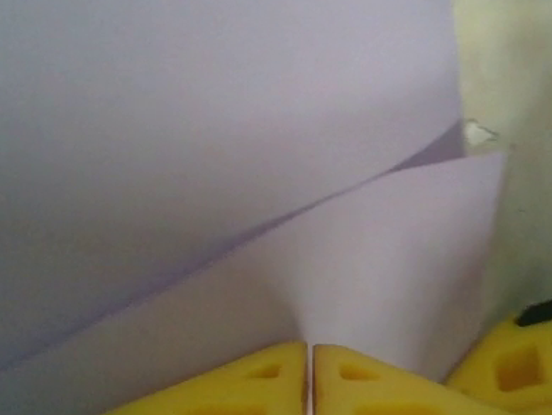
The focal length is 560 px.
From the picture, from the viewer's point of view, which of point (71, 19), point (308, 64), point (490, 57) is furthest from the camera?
point (490, 57)

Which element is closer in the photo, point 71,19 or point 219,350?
point 71,19

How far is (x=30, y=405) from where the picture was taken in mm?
73

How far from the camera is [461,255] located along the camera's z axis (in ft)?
0.398

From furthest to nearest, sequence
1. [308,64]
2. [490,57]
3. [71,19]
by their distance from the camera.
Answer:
[490,57], [308,64], [71,19]

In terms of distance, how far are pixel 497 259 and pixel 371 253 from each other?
0.142 ft

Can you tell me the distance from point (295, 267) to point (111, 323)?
0.031 metres

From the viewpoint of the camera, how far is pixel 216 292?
0.086 metres

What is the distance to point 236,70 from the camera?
80 mm

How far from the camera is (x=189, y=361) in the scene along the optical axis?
0.281ft

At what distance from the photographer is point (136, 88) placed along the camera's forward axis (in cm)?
7.3

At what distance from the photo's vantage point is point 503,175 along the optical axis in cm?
12.6

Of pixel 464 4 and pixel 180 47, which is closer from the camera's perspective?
pixel 180 47

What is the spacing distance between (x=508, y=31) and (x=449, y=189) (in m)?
0.038

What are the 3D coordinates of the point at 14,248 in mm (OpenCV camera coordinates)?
(-31, 5, 68)

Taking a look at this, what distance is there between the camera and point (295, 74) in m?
0.087

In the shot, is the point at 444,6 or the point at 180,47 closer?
the point at 180,47

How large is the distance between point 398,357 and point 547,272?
0.059 meters

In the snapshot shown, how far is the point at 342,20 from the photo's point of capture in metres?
0.090

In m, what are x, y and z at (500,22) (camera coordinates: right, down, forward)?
(0.048, -0.040, 0.115)

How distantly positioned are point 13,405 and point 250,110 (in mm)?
50

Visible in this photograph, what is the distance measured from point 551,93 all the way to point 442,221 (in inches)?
1.89

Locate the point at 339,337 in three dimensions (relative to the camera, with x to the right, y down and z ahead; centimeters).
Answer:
(1.2, 2.4, 10.4)
